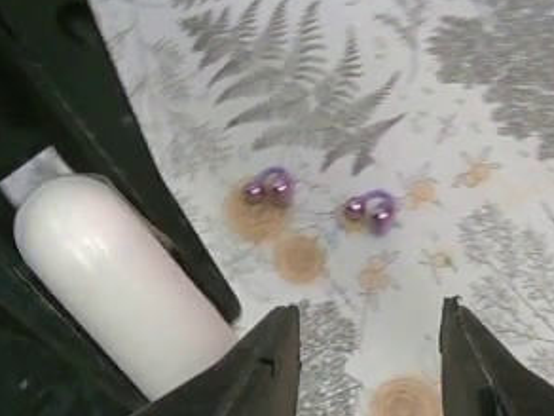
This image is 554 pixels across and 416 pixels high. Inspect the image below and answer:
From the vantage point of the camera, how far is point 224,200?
0.455 m

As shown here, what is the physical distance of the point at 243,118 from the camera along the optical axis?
46.7 cm

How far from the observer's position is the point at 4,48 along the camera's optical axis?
0.609 feet

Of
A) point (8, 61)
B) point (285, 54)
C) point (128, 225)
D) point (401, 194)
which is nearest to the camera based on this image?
point (128, 225)

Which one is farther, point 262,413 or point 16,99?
point 16,99

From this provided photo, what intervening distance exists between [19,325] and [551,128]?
34.4cm

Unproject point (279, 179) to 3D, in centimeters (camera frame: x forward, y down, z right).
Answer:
(43.7, -1.6, 0.3)

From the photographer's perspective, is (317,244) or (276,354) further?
(317,244)

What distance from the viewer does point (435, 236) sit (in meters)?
0.425

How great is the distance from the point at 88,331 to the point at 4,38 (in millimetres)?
70

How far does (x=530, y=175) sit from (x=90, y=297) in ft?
1.061

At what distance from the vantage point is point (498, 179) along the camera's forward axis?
0.427 m

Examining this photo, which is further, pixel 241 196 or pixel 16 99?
pixel 241 196

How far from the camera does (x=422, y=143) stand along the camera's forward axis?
44.2cm

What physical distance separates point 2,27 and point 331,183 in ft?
0.972

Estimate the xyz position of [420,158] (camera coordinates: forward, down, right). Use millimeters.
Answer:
(439, -29, 86)

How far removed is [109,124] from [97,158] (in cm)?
1.1

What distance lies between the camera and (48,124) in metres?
0.210

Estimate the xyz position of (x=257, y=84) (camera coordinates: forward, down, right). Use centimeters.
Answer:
(47.1, -7.6, -1.1)

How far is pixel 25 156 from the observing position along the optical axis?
218 mm

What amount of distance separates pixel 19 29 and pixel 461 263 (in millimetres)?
309

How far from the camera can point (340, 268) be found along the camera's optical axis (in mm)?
430

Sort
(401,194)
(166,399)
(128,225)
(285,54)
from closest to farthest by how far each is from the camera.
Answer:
(166,399)
(128,225)
(401,194)
(285,54)
